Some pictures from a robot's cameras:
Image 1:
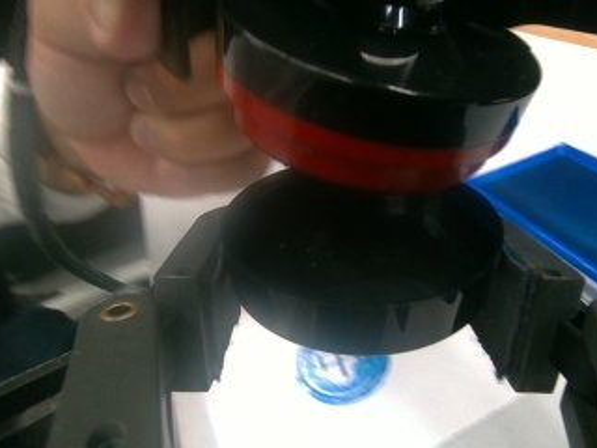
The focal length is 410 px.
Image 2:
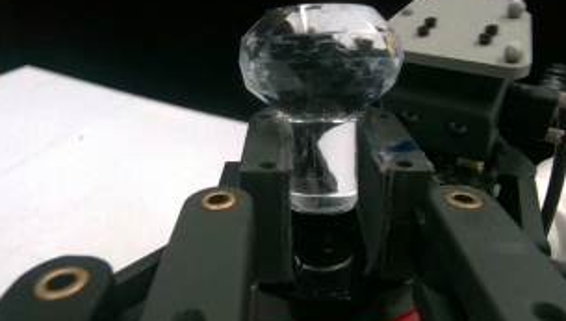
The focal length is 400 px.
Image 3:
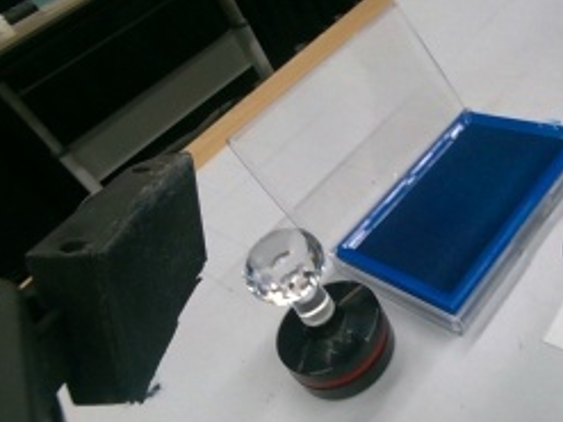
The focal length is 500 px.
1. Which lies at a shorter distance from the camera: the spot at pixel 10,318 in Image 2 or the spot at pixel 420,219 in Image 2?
The spot at pixel 10,318 in Image 2 is in front.
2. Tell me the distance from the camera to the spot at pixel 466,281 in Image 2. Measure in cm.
Somewhere near 5.9 cm.
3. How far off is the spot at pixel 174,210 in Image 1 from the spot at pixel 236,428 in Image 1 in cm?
About 18.5 cm apart.
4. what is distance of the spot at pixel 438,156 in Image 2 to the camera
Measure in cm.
The depth is 16.6 cm.
